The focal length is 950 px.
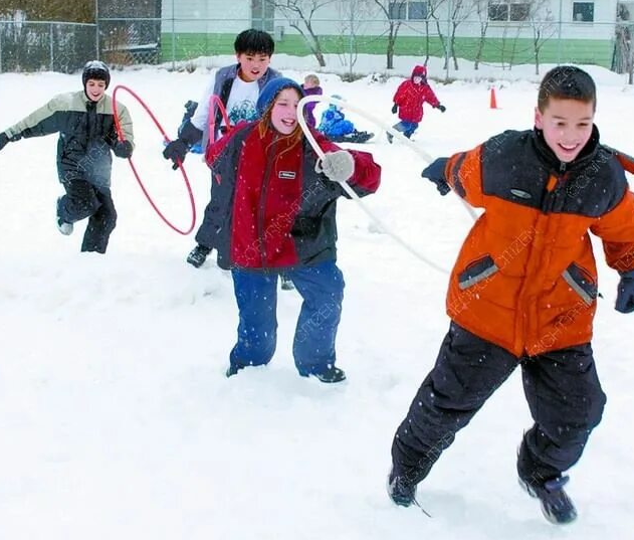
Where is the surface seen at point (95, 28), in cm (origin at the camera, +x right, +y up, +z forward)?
(-745, 812, 3190)

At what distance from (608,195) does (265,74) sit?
352cm

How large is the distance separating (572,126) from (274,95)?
5.99ft

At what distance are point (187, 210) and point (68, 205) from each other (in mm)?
3223

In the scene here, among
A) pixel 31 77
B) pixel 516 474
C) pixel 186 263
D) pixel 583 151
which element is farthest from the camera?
pixel 31 77

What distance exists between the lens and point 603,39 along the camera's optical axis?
2954cm

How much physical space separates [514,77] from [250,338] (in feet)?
83.1

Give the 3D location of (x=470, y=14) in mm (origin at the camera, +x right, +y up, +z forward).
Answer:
(4999, 8300, 30867)

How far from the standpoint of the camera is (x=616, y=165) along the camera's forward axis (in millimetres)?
3151

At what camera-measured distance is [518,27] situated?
2975 centimetres

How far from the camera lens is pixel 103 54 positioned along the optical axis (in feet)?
105

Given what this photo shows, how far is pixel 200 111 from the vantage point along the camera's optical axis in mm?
6421

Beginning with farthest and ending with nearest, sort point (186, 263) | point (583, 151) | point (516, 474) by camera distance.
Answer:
point (186, 263) → point (516, 474) → point (583, 151)

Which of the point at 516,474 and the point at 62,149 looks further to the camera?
the point at 62,149

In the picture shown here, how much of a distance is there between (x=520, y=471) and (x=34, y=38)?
28283 millimetres

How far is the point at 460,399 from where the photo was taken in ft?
11.2

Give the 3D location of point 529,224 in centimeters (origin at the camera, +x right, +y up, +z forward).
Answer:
(71, 15, 317)

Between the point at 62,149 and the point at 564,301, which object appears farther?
the point at 62,149

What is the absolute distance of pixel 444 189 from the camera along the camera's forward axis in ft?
11.4

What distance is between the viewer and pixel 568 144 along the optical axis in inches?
119

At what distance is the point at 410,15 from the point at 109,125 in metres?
27.0

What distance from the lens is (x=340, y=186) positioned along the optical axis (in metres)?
4.44

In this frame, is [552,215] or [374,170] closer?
[552,215]
